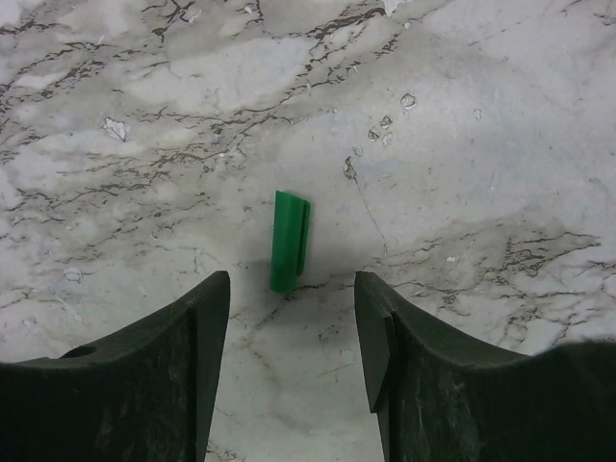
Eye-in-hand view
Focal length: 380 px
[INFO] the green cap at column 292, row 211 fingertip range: 3 cm
